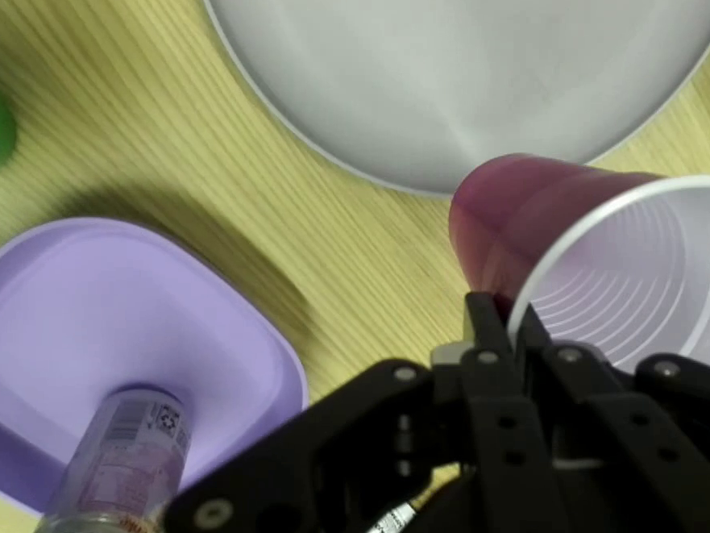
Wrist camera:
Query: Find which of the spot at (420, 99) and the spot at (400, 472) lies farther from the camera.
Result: The spot at (420, 99)
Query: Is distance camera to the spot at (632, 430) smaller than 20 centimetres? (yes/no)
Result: Yes
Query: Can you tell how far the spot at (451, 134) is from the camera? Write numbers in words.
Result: Thirty-one centimetres
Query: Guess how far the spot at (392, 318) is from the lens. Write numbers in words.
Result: Thirty-five centimetres
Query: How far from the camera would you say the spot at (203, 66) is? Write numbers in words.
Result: Twenty-nine centimetres
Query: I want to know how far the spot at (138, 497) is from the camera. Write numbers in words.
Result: Twenty-eight centimetres
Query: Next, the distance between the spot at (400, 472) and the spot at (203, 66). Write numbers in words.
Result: Twenty-four centimetres
